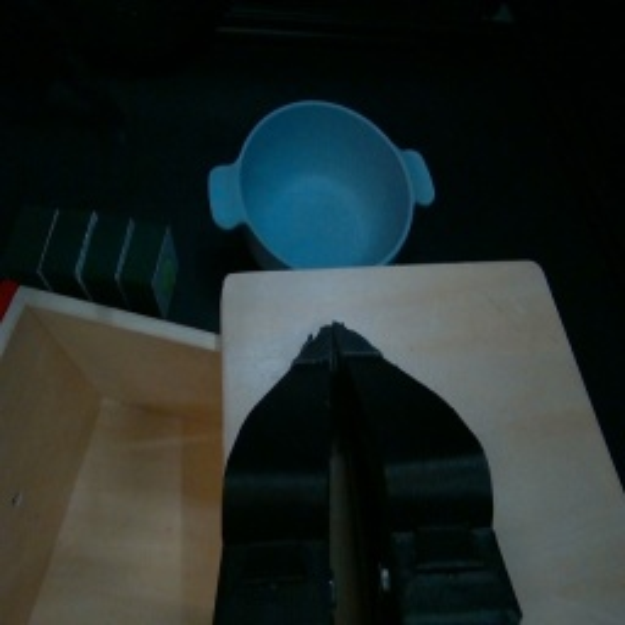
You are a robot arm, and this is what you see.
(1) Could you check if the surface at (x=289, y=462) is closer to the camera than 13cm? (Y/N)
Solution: Y
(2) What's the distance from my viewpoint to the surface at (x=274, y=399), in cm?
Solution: 9.8cm, roughly.
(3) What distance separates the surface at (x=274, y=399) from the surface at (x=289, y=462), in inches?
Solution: It comes to 0.9in.
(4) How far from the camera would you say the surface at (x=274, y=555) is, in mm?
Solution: The depth is 70mm.
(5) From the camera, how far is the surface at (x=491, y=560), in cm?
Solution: Maybe 6.9cm.
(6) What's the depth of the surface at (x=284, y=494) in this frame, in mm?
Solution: The depth is 71mm.
